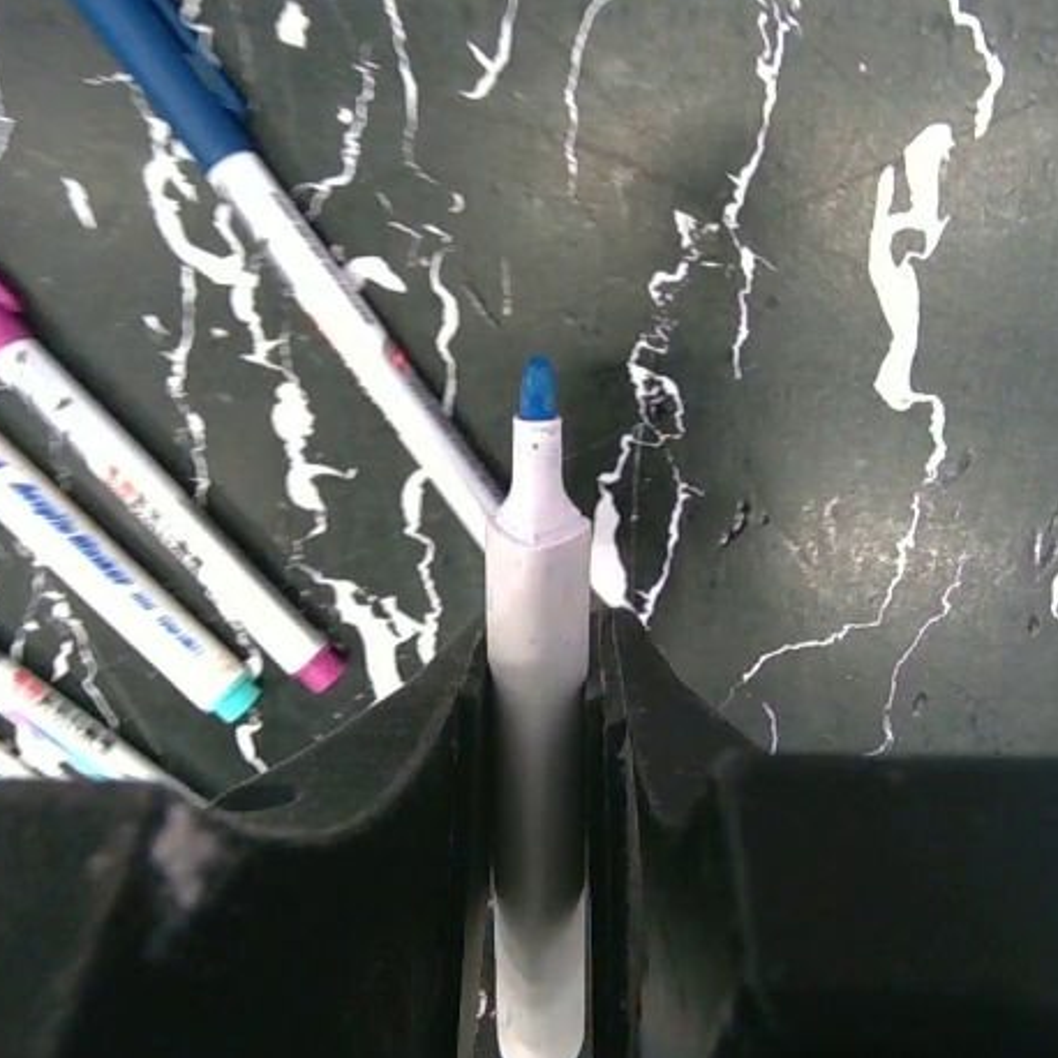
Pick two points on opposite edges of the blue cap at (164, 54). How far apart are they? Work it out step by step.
Real span: about 1.4 cm
Edge pixels: (135, 77), (192, 33)
Apparent span = sqrt((192 - 135)^2 + (77 - 33)^2) = 72 px
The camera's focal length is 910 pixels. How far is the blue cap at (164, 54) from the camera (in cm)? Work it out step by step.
Distance from the camera = focal length * real span / apparent span = 910 * 1.4 / 72 = 17.7 cm
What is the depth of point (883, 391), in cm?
18.0
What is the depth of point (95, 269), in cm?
19.2
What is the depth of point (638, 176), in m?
0.173
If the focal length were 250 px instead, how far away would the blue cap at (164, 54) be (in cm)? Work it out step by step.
Distance from the camera = focal length * real span / apparent span = 250 * 1.4 / 72 = 4.9 cm
